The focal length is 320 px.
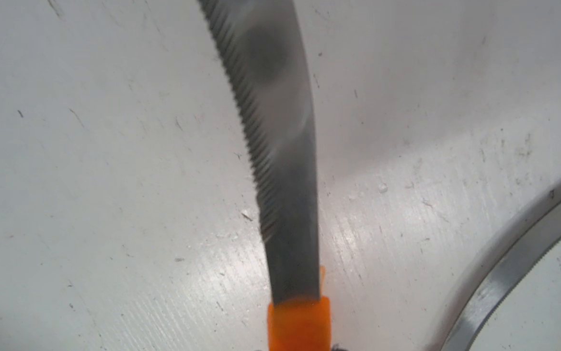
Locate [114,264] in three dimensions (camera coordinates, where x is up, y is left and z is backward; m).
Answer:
(-0.040, 0.080, -0.152)

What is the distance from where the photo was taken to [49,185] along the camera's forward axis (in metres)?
0.14

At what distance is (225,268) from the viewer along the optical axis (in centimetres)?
14.9

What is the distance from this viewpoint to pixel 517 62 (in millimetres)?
109

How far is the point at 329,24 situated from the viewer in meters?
0.11

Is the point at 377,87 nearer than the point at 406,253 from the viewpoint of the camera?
Yes

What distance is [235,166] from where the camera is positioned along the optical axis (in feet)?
0.43

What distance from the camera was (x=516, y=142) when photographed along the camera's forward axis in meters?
0.12

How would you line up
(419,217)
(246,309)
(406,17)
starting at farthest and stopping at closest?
(246,309) > (419,217) > (406,17)

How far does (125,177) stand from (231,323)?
3.32 inches

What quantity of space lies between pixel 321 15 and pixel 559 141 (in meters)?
0.09

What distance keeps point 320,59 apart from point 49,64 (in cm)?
10.2

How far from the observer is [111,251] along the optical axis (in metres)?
0.15

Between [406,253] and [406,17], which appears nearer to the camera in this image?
[406,17]

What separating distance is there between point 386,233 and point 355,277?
24mm

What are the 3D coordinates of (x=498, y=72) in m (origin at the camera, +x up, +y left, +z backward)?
(0.032, -0.073, -0.110)

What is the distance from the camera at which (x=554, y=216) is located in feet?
0.41

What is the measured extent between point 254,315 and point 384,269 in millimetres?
66

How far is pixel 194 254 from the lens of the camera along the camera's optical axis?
0.482 feet

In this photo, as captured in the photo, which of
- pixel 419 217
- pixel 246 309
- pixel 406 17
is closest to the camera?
pixel 406 17

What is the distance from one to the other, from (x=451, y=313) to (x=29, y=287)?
0.21 metres

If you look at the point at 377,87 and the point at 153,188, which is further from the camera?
the point at 153,188

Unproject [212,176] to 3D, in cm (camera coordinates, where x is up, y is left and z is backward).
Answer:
(-0.1, 2.8, -13.2)
